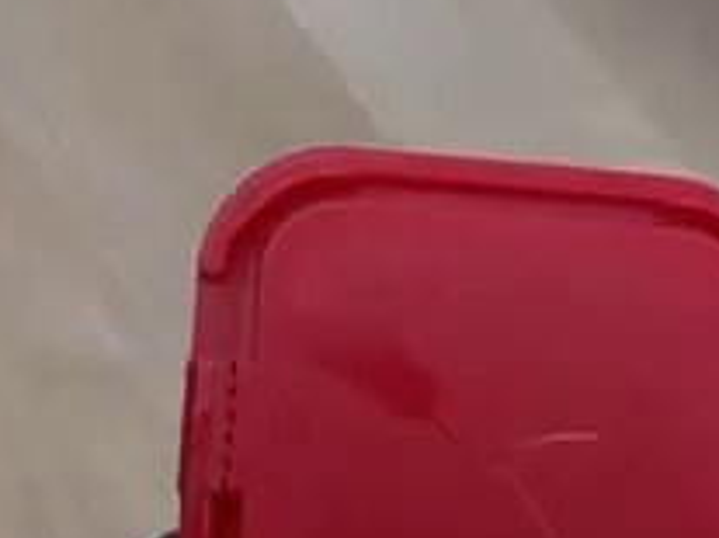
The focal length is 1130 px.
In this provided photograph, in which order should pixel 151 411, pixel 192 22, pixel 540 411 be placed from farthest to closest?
pixel 192 22 > pixel 151 411 > pixel 540 411

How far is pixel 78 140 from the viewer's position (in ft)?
0.90

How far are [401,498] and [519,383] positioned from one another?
0.01 m

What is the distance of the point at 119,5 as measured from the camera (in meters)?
0.29

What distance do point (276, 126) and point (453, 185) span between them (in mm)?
178

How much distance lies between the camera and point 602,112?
24.3 cm

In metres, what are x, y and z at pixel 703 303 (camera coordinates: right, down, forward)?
(0.026, 0.003, 0.085)

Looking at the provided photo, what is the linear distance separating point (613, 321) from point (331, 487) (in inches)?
0.96

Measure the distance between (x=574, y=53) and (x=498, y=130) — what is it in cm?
2.4

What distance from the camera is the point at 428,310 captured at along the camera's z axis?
0.09 m

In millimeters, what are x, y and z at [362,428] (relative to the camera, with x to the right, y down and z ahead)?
(0, 12, 83)

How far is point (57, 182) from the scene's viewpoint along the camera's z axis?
0.27m

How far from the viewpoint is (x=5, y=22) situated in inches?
11.59

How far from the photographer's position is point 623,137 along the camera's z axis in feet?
0.79

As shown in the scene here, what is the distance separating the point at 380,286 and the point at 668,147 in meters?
0.17

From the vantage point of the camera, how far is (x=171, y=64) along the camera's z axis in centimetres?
27.6

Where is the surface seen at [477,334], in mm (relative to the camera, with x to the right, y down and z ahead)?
(9, 5, 84)

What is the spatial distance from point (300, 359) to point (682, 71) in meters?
0.18

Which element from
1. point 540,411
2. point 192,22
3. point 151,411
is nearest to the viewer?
point 540,411

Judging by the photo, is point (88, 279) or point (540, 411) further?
point (88, 279)

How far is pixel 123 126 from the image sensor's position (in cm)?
27.3
